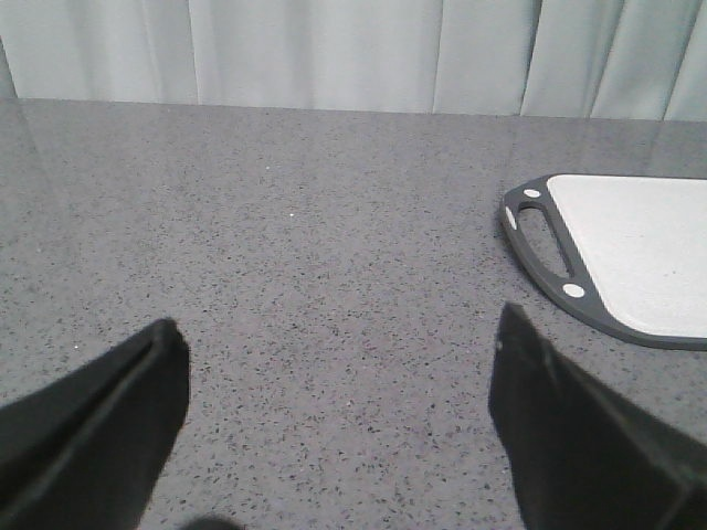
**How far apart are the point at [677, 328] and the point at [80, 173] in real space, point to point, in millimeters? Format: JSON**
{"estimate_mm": 552}

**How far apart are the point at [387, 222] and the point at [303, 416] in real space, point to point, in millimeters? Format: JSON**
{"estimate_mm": 223}

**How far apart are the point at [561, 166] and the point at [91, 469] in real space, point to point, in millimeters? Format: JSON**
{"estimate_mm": 594}

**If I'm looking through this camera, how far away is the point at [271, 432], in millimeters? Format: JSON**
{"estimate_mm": 304}

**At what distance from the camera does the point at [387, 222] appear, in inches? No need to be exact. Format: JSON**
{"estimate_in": 19}

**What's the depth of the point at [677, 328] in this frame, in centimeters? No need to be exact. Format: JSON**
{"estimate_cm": 37}

